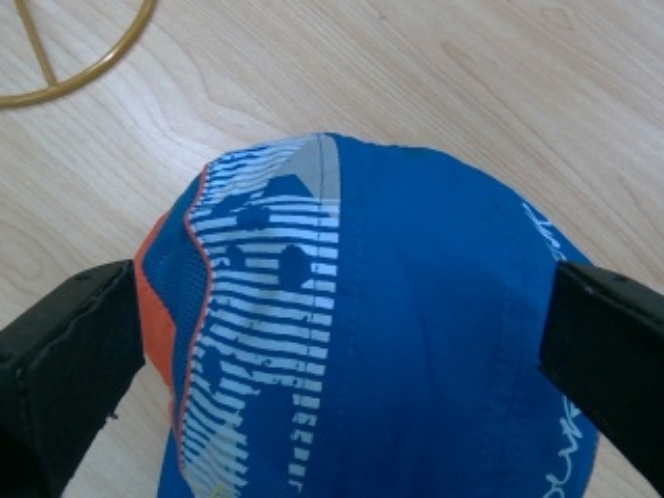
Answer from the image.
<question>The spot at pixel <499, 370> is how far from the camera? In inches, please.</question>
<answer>4.3 in.</answer>
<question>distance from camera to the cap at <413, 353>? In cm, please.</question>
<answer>11.6 cm.</answer>
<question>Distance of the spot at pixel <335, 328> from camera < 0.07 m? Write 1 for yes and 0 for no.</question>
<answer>0</answer>
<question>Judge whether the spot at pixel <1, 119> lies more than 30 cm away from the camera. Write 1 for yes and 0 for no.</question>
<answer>0</answer>
